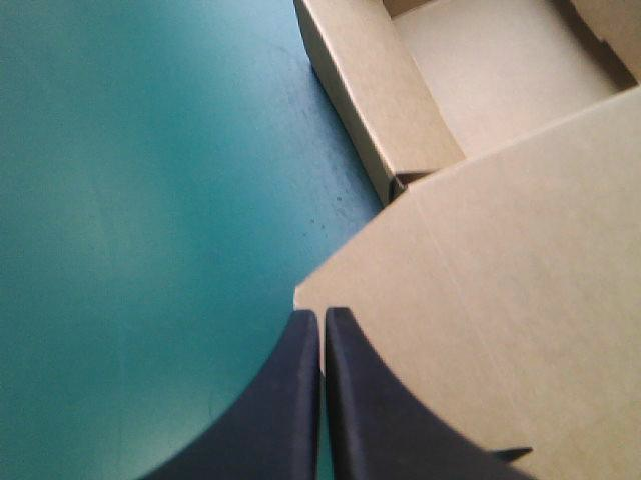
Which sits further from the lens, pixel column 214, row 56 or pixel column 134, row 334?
pixel column 214, row 56

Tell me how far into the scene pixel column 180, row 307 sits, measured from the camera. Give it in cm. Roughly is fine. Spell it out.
forty-one centimetres

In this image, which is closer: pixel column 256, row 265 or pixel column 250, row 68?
pixel column 256, row 265

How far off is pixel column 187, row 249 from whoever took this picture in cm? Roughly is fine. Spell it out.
forty-three centimetres

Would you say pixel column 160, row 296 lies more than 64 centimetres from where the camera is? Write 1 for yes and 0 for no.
0

